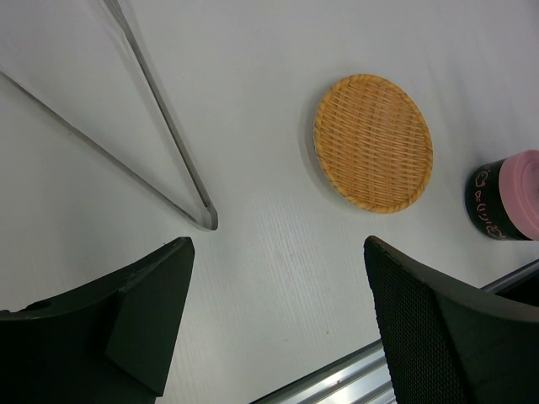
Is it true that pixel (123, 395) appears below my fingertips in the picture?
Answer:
yes
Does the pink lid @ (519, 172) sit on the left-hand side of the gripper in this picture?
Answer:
no
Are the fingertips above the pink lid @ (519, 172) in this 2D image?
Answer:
no
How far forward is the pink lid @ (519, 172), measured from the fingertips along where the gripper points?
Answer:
22.6 cm
